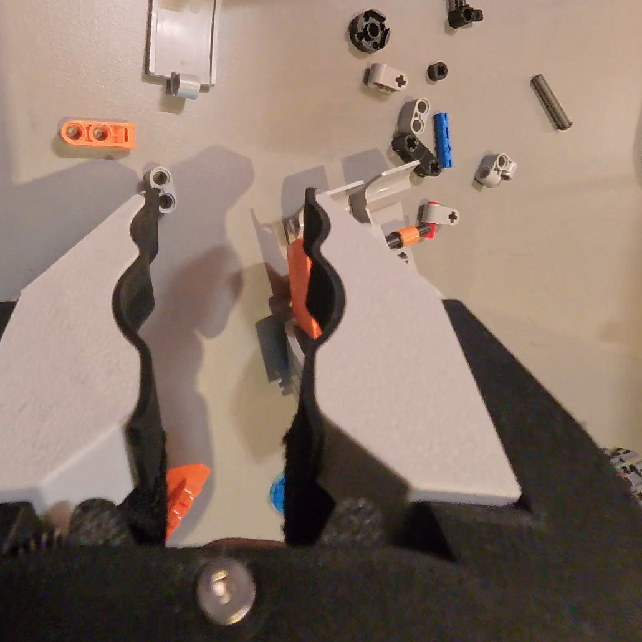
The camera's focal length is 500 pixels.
So is the orange two-hole beam at pixel 96,133 further from the camera than 6.5 centimeters, would you say? Answer in JSON.
=> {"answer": true}
What distance is there between the orange two-hole beam at pixel 96,133 and the spot at pixel 100,451 in centimetres? Answer in JSON.
=> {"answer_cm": 11.9}
Distance of the spot at pixel 324,378 from the lens in centimetres? Answer in JSON.
=> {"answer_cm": 8.1}
